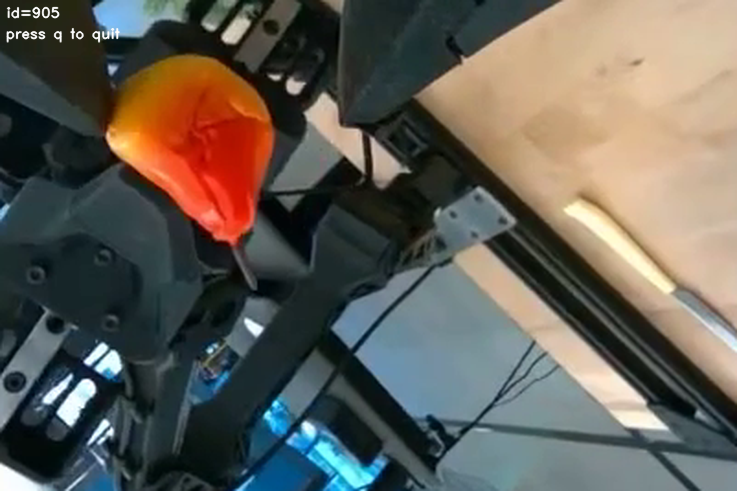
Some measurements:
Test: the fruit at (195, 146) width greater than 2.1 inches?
No.
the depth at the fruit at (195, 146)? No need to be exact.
About 4 inches.
